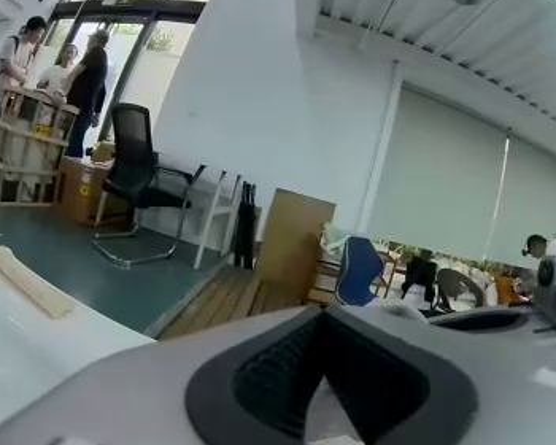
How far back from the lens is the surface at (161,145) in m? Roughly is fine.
It's roughly 2.3 m from the lens.

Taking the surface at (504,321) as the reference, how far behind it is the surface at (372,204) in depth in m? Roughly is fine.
Around 2.1 m, I think.

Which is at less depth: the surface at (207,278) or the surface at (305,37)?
The surface at (207,278) is nearer the lens.

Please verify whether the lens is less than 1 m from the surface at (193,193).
no

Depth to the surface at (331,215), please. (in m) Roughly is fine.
I'd say 2.2 m.

